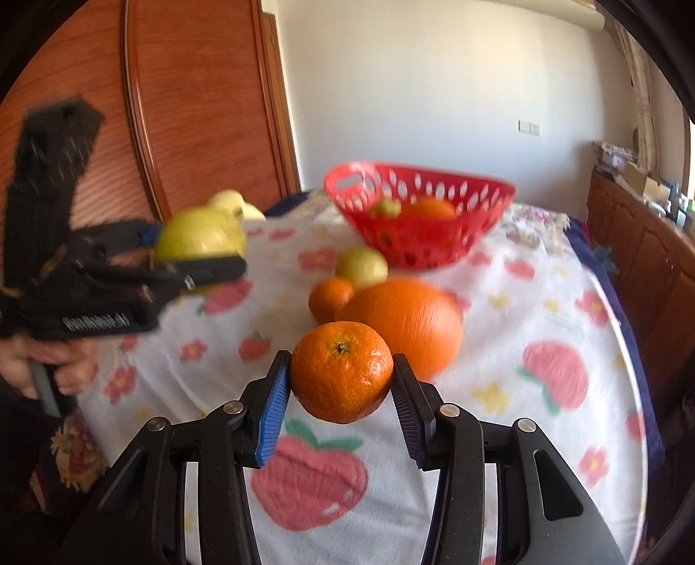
Q: If I'm looking through this camera, how far away is the large round orange located at <341, 367>? (Unit: m) Round it. Answer in a sentence.
A: I'd say 0.10 metres.
Q: What is the distance between the red perforated plastic basket located at <411, 244> and the yellow plush toy located at <230, 201>, measured point to point? (Unit: m) Round it. Answer in a sentence.
A: It comes to 0.66 metres.
Q: how far the yellow-green fruit located at <363, 265> from the large round orange located at <341, 367>
(Unit: m) Round it. Tell me briefly.
A: Somewhere around 0.18 metres.
Q: The large round orange located at <341, 367>: how wide? (Unit: m) Round it. Answer in a sentence.
A: My estimate is 0.04 metres.
Q: What's the z-distance of the yellow plush toy located at <230, 201> from the camera? (Unit: m) Round it. Answer in a sentence.
A: The depth is 0.73 metres.
